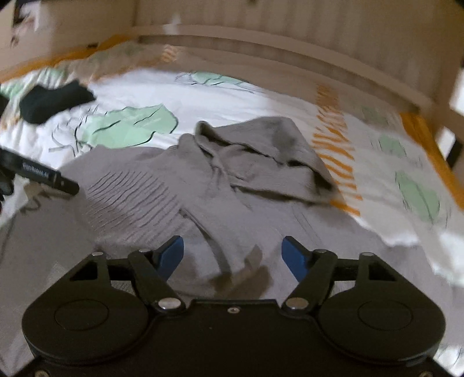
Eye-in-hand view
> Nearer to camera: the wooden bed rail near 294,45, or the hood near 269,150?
hood
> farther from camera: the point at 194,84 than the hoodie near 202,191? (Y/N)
Y.
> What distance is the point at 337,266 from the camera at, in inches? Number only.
3.2
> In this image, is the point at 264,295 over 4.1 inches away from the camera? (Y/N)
Y.
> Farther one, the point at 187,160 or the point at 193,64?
point at 193,64
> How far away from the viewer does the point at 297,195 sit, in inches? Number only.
10.4
